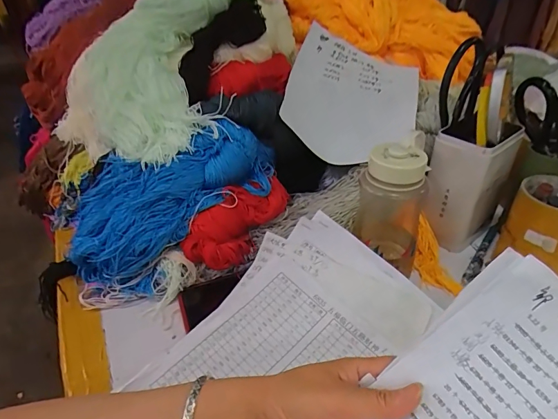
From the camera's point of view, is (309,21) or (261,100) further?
(309,21)

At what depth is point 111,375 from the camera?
40.7 centimetres

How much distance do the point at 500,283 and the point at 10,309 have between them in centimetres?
150.8

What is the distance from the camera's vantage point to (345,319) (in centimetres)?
43.1

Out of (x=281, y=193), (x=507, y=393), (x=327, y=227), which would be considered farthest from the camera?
(x=281, y=193)

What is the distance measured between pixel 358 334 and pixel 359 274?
0.068m

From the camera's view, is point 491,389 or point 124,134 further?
point 124,134

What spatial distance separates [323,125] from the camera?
629mm

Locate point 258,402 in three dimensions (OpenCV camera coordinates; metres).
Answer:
(-0.016, 0.149, 0.303)

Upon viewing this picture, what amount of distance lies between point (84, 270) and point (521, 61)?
62.23 inches

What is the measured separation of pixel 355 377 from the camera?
0.310m

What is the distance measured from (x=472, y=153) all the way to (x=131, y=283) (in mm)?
447

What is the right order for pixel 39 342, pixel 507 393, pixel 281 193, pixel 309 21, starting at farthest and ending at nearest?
1. pixel 39 342
2. pixel 309 21
3. pixel 281 193
4. pixel 507 393

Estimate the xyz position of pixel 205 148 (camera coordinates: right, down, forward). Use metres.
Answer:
(-0.094, -0.078, 0.498)

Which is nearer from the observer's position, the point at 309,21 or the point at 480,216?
the point at 480,216

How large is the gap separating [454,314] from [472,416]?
70 mm

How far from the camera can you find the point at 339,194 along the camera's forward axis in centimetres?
50.7

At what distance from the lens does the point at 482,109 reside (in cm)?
44.7

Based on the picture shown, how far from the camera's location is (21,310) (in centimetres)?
129.8

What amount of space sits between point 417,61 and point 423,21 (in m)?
0.070

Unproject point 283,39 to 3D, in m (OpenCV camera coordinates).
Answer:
(0.008, -0.270, 0.620)

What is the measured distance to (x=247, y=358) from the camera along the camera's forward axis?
408mm

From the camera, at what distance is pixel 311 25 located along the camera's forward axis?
0.693m
